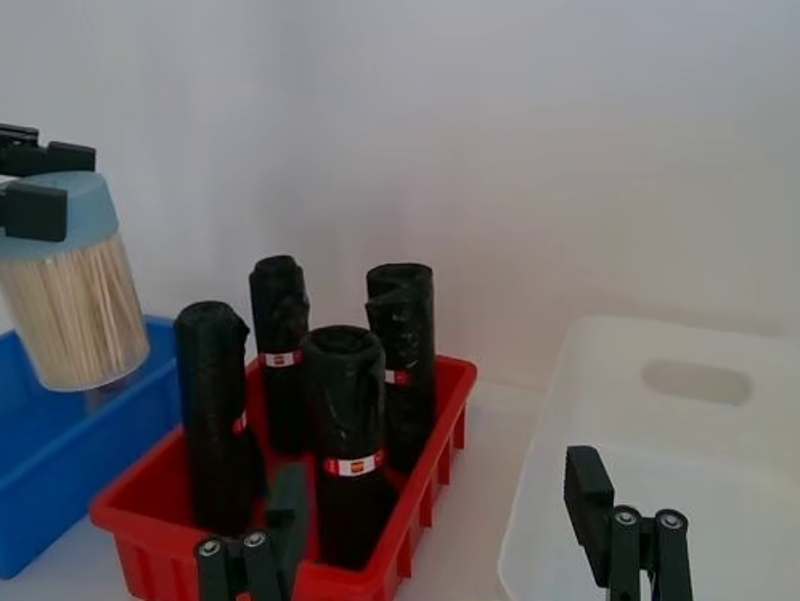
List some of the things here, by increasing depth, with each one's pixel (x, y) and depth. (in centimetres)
1. black bag roll: [344, 367]; 33.6 cm
2. black bag roll: [225, 458]; 39.6 cm
3. black bag roll: [400, 296]; 42.6 cm
4. black bag roll: [277, 283]; 45.3 cm

